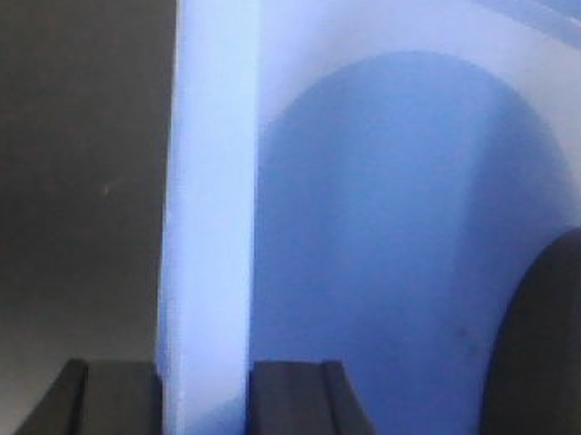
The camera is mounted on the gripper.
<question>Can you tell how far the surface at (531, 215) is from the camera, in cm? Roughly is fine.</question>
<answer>23</answer>
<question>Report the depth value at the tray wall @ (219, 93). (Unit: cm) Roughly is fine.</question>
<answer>11</answer>
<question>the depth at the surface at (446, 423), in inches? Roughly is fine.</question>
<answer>8</answer>
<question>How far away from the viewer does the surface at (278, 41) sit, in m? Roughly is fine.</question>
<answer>0.18</answer>
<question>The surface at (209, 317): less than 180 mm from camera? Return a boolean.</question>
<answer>true</answer>
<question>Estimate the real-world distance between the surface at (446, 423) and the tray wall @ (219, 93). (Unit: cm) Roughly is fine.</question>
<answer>13</answer>
